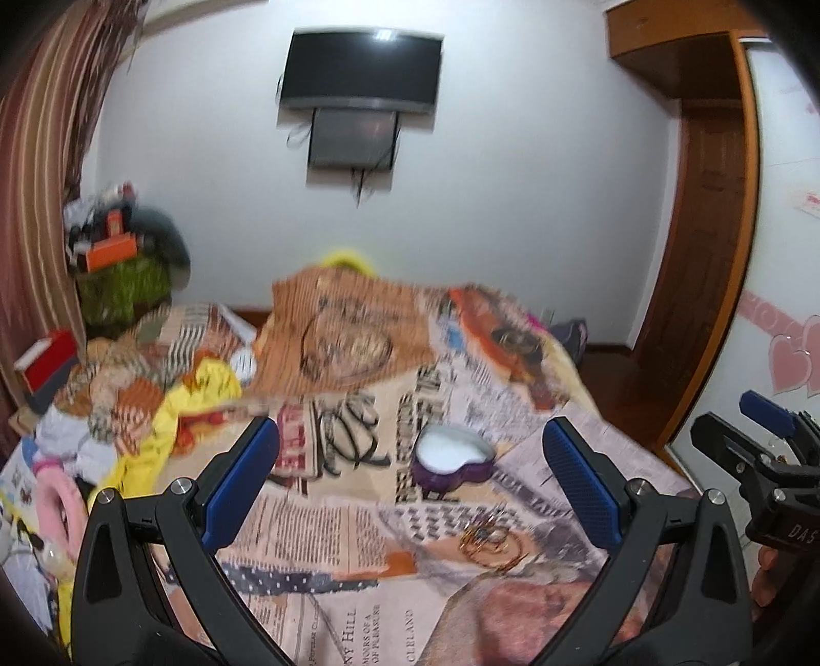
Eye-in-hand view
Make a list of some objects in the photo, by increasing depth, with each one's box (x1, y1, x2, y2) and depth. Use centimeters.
gold jewelry: [459, 511, 525, 573]; 25.5 cm
purple heart-shaped box: [411, 424, 496, 494]; 34.6 cm

